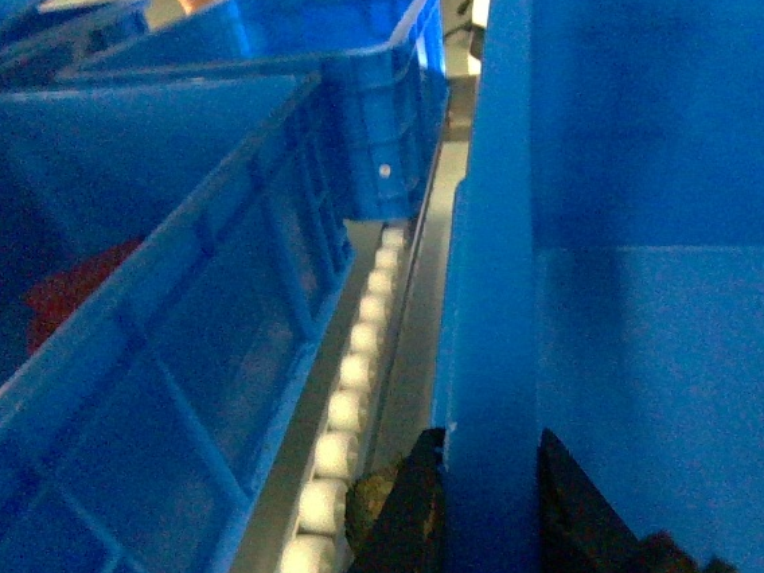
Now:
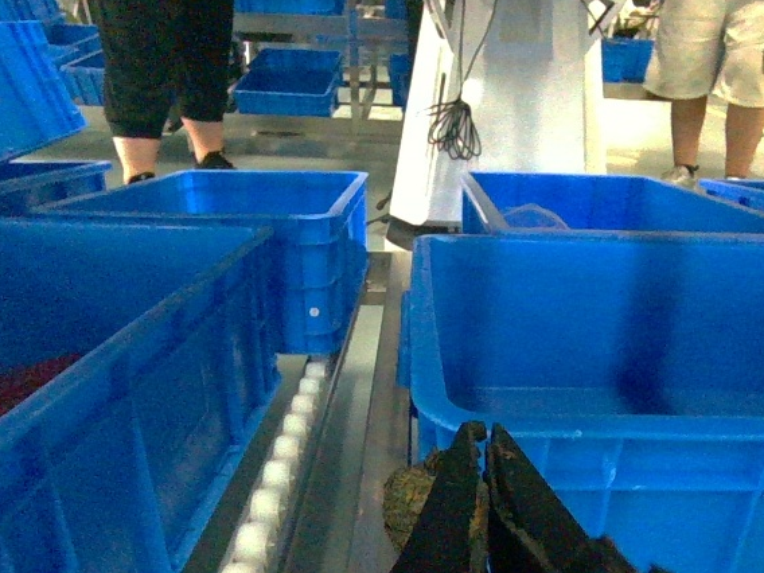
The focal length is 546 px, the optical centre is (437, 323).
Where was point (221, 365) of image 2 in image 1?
[275, 261]
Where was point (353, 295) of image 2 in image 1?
[430, 140]
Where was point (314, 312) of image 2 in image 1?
[384, 171]
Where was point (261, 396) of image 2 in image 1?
[331, 279]
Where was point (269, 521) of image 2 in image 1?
[349, 429]
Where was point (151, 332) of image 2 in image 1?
[166, 254]
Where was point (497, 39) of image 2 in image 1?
out of view
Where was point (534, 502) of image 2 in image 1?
on the gripper
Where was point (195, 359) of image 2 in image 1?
[238, 266]
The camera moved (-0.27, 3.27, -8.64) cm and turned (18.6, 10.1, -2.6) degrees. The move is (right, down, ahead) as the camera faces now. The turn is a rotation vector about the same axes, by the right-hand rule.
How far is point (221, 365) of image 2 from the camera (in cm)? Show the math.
Same point in image 1: (275, 261)
Lens distortion: small
With the camera's turn undone = (275, 261) rotated by (-18.6, -10.1, 2.6) degrees = (158, 432)
Disparity in y = 432 − 365 = 67 px
Pixels from centre = 432 − 323 = 109 px
Depth = (focal length × move down − pixels from centre × move ahead) / disparity = (546 × 3.27 − 109 × (-8.64)) / 67 = (1785.42 − (-941.76)) / 67 = 2727.18 / 67 = 40.7 cm
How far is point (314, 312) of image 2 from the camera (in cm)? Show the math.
Same point in image 1: (384, 171)
Lens distortion: small
With the camera's turn undone = (384, 171) rotated by (-18.6, -10.1, 2.6) degrees = (290, 346)
Disparity in y = 346 − 312 = 34 px
Pixels from centre = 346 − 323 = 23 px
Depth = (focal length × move down − pixels from centre × move ahead) / disparity = (546 × 3.27 − 23 × (-8.64)) / 34 = (1785.42 − (-198.72)) / 34 = 1984.14 / 34 = 58.4 cm
